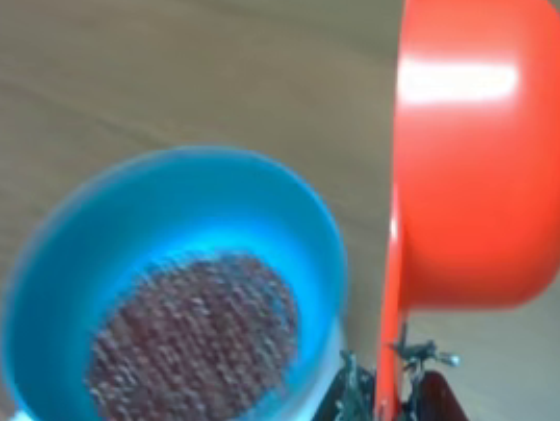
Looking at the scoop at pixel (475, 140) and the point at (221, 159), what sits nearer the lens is the scoop at pixel (475, 140).
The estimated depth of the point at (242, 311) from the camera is 40.5 cm.
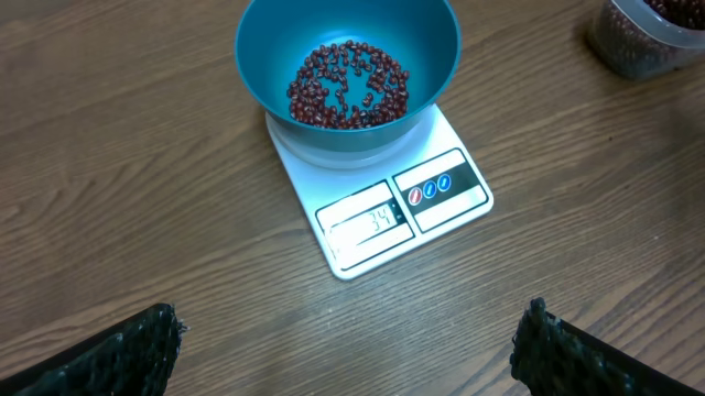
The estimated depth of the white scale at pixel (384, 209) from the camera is 30.1 cm.
